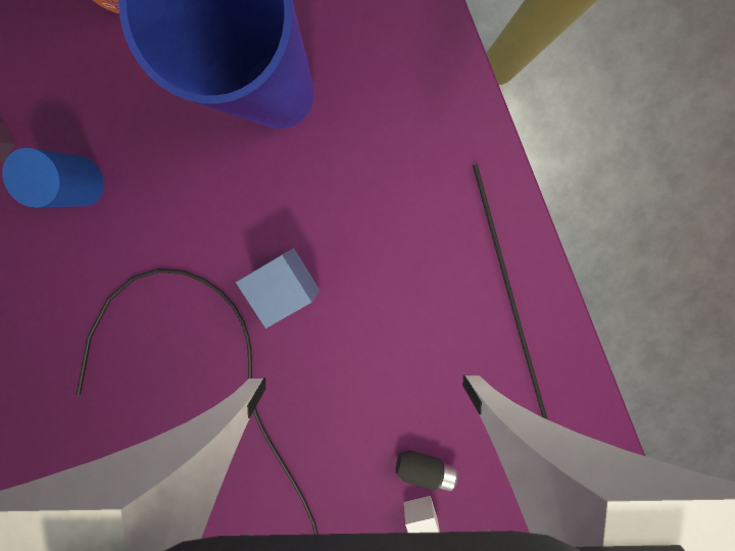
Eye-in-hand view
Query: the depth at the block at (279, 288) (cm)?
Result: 24.4 cm
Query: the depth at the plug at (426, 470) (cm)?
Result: 28.2 cm
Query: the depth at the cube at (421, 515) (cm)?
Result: 29.3 cm
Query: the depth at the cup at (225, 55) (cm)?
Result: 21.8 cm
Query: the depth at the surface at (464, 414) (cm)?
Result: 29.5 cm
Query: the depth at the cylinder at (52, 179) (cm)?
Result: 23.2 cm
